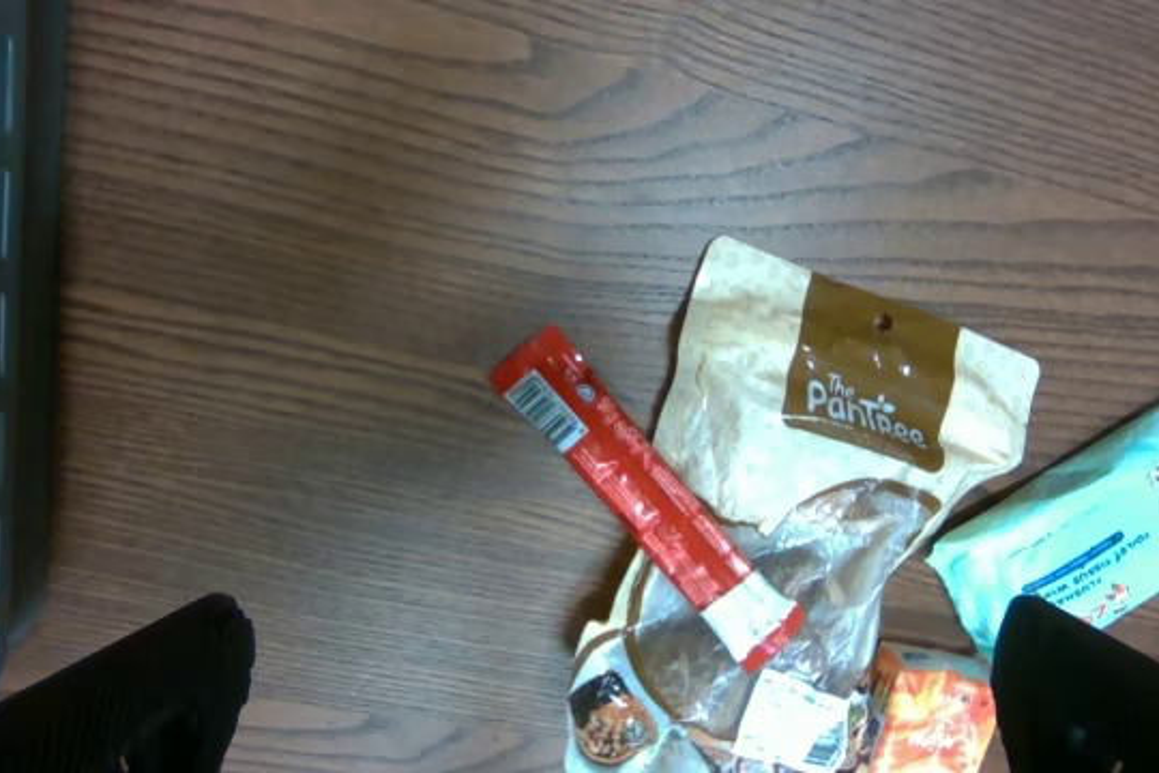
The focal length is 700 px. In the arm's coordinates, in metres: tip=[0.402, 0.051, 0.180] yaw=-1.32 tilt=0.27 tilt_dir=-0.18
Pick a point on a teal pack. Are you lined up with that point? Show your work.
Teal pack: at (1121, 518)
Where the gripper would land: (557, 378)
Offset right in the picture ≈ 0.238 m
Offset up in the picture ≈ -0.060 m
Picture right, in the arm's axes = (cos(yaw), sin(yaw)) = (cos(-1.32), sin(-1.32)) = (0.248, -0.969)
Picture up, in the arm's axes = (-sin(yaw), cos(yaw)) = (0.969, 0.248)
Move = offset right * picture right + offset up * picture up = 0.238 * (0.248, -0.969) + (-0.060) * (0.969, 0.248) = (0.001, -0.246) m
Target = tip + move = (0.402, 0.051) + (0.001, -0.246) = (0.403, -0.195) m
Distance to move = sqrt(0.001^2 + (-0.246)^2) = 0.246 m
Lined up (within 0.02 m)? 0.246 >= 0.02, so no
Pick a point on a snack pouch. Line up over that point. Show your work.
Snack pouch: at (846, 409)
Where the gripper would land: (557, 378)
Offset right in the picture ≈ 0.109 m
Offset up in the picture ≈ -0.008 m
Picture right, in the arm's axes = (cos(yaw), sin(yaw)) = (cos(-1.32), sin(-1.32)) = (0.248, -0.969)
Picture up, in the arm's axes = (-sin(yaw), cos(yaw)) = (0.969, 0.248)
Move = offset right * picture right + offset up * picture up = 0.109 * (0.248, -0.969) + (-0.008) * (0.969, 0.248) = (0.019, -0.108) m
Target = tip + move = (0.402, 0.051) + (0.019, -0.108) = (0.421, -0.057) m
Distance to move = sqrt(0.019^2 + (-0.108)^2) = 0.110 m
Already lined up (within 0.02 m)? 0.110 >= 0.02, so no
